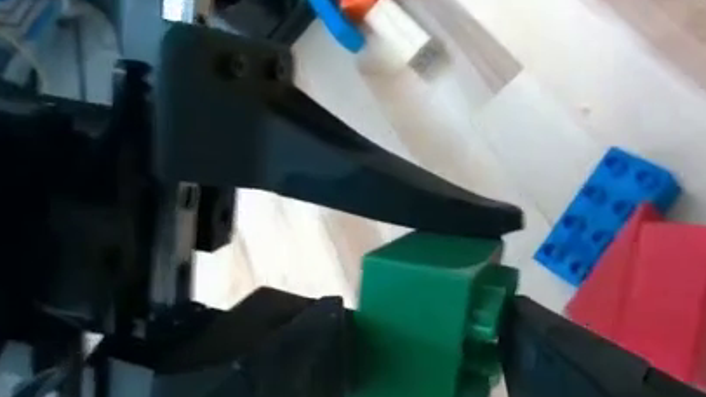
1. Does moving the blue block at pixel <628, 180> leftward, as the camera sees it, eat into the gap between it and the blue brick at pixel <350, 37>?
yes
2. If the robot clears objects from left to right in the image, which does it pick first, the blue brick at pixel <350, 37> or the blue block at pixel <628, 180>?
the blue brick
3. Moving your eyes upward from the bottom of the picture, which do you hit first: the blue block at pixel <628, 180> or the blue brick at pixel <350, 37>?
the blue block
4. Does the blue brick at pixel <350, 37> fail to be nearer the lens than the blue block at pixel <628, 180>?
yes
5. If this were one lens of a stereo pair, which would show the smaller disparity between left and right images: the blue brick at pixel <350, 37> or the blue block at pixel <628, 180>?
the blue brick
